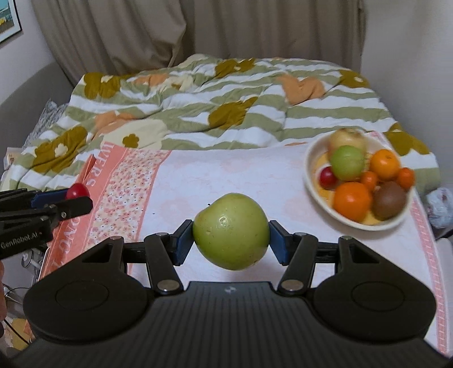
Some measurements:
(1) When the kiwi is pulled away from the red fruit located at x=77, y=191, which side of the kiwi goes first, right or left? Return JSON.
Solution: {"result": "right"}
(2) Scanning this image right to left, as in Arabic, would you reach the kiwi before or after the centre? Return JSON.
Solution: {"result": "before"}
